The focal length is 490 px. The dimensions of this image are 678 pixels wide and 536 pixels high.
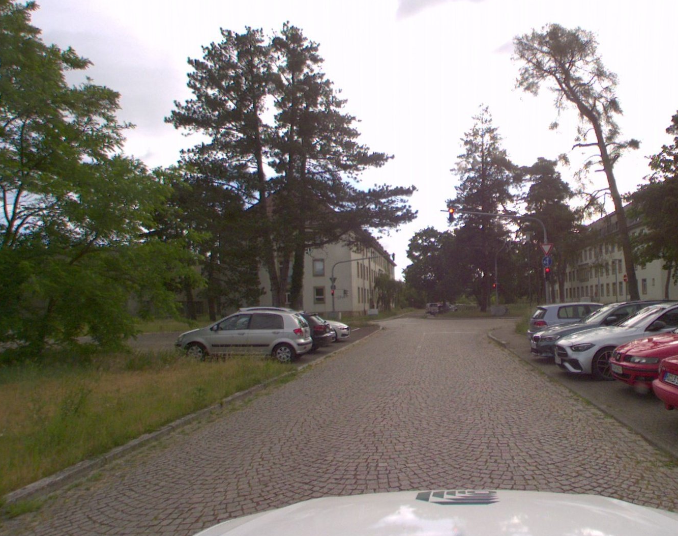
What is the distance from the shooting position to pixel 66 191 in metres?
13.5

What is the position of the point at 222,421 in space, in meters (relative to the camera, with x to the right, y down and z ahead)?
(-1.56, 2.18, 7.44)

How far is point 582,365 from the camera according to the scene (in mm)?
8653

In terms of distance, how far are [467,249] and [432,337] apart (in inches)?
1287

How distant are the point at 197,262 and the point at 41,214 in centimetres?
401

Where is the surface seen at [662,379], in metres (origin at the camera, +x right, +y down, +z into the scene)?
(3.96, 1.34, 5.28)

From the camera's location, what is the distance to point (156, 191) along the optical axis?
13124 millimetres

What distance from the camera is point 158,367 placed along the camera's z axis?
522 inches

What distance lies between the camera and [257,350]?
14720 millimetres

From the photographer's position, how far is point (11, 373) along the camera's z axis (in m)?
12.4

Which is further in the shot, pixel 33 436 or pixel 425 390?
pixel 425 390

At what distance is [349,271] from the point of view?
64.2 metres

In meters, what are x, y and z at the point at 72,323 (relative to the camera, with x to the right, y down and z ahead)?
(-7.60, 1.71, 16.83)

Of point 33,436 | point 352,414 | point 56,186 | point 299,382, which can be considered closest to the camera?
point 33,436

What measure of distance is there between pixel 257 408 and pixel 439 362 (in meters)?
5.89

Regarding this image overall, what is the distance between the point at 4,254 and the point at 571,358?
41.9 ft

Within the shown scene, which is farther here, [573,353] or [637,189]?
[637,189]

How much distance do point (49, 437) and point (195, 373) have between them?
17.4 feet

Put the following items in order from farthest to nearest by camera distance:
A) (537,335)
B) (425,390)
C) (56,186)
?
(56,186) → (537,335) → (425,390)

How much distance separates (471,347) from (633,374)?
33.1ft

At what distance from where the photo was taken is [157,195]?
13.3 meters

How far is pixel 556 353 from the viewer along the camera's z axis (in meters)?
9.58

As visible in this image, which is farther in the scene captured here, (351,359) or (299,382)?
(351,359)
